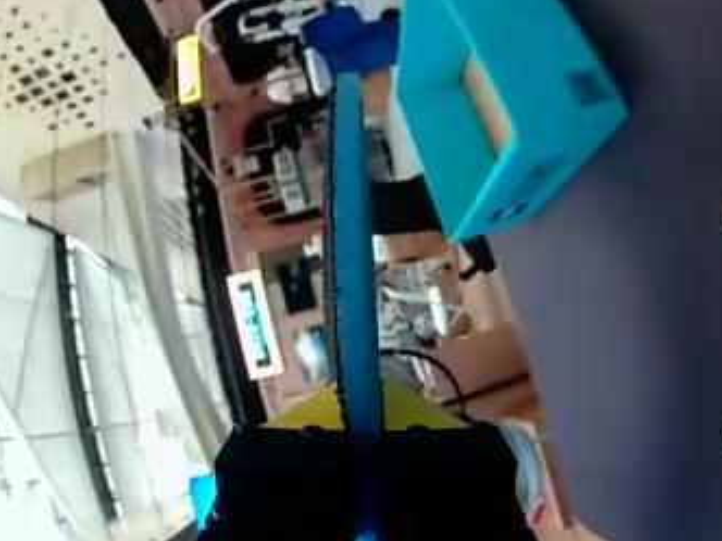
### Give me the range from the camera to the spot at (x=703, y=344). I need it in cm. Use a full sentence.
In camera coordinates, the spot at (x=703, y=344) has a depth of 37.1 cm.

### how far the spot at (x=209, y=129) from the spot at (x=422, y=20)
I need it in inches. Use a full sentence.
The Euclidean distance from the spot at (x=209, y=129) to the spot at (x=422, y=20) measures 286.2 in.

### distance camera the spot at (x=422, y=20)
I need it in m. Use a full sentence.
The z-distance from the camera to the spot at (x=422, y=20) is 0.593 m.

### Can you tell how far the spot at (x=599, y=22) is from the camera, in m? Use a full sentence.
In camera coordinates, the spot at (x=599, y=22) has a depth of 0.378 m.

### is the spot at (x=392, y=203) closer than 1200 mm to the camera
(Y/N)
N

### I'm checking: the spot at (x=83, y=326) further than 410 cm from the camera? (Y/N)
Y

